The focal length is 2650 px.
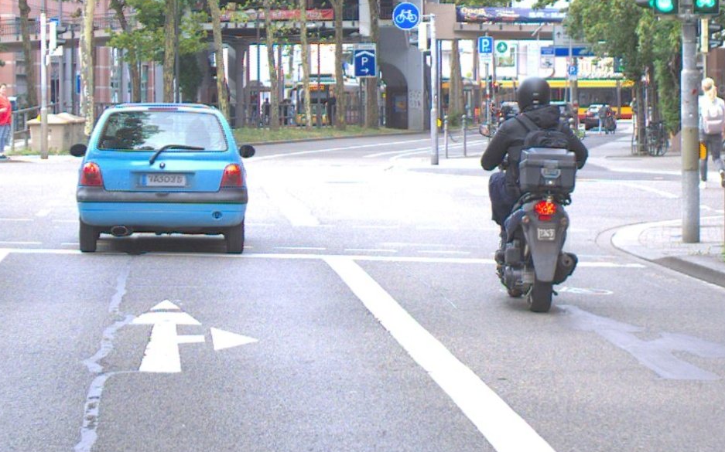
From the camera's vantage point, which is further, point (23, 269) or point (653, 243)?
point (653, 243)

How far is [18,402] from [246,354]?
2.67 m

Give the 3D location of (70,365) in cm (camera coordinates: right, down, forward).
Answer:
(-164, 78, 1486)

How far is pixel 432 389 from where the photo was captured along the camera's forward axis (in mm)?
13818

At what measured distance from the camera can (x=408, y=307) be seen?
748 inches

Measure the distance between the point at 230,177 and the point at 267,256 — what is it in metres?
0.96

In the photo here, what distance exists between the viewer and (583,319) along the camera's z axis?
1771 centimetres

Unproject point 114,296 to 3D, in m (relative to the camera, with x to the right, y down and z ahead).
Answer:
(-1.84, 0.52, 19.58)

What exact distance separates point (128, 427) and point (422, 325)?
5582 mm

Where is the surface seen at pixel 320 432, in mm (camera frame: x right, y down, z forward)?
(-190, 934, 12098)

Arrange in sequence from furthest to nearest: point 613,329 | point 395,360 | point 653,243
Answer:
point 653,243, point 613,329, point 395,360

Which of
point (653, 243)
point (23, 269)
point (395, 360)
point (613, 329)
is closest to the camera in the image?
point (395, 360)

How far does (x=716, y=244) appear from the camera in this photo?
1055 inches

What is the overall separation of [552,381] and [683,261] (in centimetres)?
1029

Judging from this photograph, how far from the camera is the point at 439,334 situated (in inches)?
667

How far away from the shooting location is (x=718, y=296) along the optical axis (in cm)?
2058

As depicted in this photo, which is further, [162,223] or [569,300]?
[162,223]

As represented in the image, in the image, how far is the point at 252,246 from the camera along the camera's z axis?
2581 cm

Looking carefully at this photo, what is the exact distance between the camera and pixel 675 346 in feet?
53.8

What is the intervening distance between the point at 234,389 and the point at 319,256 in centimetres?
1085

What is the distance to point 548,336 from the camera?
17012 mm

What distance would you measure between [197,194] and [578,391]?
33.7 ft

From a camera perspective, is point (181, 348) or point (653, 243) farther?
point (653, 243)
